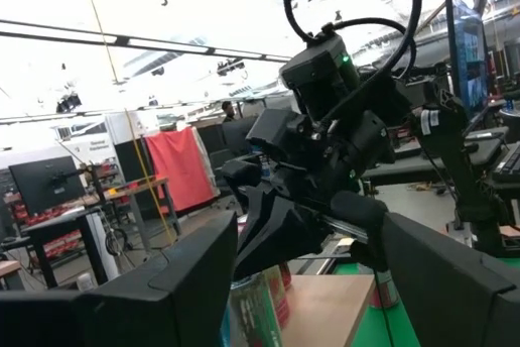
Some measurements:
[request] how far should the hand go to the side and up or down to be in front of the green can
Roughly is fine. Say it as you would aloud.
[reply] left by thirty-four millimetres, down by one hundred forty millimetres
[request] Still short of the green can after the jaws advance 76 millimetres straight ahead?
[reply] yes
